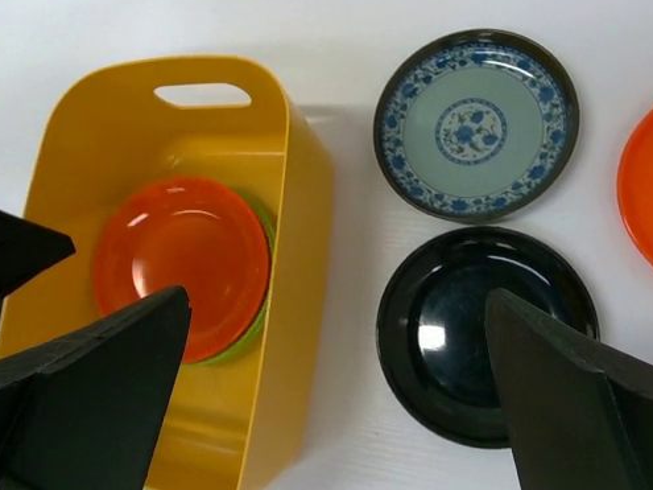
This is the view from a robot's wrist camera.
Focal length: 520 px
Comparing the patterned plate at column 479, row 116 and the black plate at column 432, row 338, the object at the greater distance from the gripper's fingertips is the patterned plate.
direction to move the yellow bin at column 115, row 138 to reach the black plate at column 432, row 338, left or right: right
Vertical direction of the black plate at column 432, row 338 from the yellow bin at column 115, row 138 in the frame: down
